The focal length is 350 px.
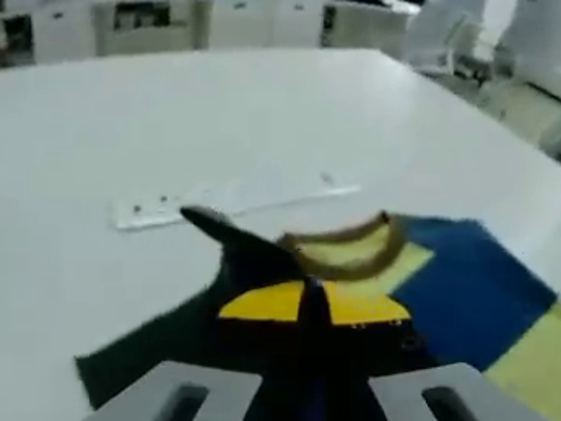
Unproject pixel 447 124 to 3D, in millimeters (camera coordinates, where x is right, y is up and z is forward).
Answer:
(320, 157, 602)

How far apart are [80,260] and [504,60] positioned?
352.8 centimetres

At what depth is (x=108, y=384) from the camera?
211 mm

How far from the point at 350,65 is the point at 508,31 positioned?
12.739ft

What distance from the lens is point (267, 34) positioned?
1960mm

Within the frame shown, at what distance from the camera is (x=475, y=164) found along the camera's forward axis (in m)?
0.492

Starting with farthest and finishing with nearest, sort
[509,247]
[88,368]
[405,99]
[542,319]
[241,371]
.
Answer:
[405,99] > [509,247] > [542,319] > [88,368] > [241,371]

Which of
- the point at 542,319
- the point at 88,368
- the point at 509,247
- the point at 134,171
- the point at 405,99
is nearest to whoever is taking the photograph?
the point at 88,368

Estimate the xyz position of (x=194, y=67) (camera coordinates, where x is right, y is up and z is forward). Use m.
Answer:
(-0.198, 0.311, 0.719)

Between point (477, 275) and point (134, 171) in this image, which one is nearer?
point (477, 275)

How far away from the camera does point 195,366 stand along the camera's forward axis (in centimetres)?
7.4

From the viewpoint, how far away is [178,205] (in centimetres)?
37.0

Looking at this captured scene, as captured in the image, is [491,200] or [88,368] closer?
[88,368]

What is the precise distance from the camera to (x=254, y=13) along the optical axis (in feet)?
6.025

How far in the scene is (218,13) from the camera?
69.01 inches

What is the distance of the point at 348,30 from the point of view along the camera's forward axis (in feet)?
9.400

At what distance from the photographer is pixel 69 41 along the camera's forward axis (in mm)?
1505

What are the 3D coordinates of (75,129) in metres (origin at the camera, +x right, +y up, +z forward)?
(-0.324, 0.112, 0.472)

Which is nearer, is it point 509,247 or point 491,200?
point 509,247

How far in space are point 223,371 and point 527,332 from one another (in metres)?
0.314

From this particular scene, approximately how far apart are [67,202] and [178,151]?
6.51 inches

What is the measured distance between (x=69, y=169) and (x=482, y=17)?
4.144 m
